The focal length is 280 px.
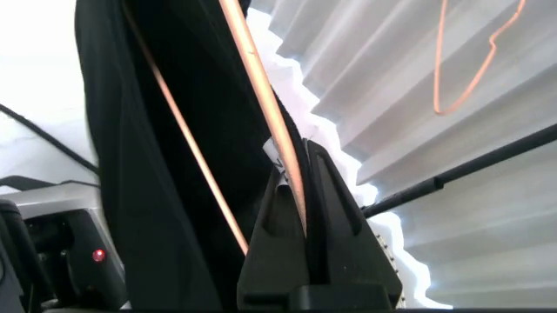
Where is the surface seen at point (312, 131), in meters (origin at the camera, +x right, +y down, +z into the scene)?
(0.179, -0.127, 1.424)

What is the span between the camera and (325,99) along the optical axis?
1438 millimetres

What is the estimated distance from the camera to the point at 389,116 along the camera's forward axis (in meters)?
1.195

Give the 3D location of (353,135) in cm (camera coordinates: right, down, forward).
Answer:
(37.5, -10.6, 137.2)

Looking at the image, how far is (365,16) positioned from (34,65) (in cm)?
128.6

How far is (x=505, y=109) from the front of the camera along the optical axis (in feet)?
2.843

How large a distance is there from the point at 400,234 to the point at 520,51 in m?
0.868

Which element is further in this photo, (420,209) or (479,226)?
(420,209)

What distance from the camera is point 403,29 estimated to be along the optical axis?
1.030 metres

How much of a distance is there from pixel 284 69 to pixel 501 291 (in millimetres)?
1350

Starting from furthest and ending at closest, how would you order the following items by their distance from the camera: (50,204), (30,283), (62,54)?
(62,54)
(50,204)
(30,283)

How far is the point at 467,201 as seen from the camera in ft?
3.451

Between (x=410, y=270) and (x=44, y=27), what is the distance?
1868 mm

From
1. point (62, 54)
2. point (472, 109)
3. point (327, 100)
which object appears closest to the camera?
point (472, 109)

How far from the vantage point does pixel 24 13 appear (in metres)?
1.111

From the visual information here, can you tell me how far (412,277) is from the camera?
50.30 inches

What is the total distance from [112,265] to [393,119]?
110.9 centimetres

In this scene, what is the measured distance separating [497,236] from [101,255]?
49.50 inches

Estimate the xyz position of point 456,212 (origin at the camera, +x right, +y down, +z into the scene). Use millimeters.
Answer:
(709, 219, 1102)

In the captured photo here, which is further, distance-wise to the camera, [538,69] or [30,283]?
[538,69]

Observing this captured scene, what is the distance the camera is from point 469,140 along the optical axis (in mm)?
980

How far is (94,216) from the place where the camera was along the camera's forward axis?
71.3cm

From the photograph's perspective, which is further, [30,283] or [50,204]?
[50,204]
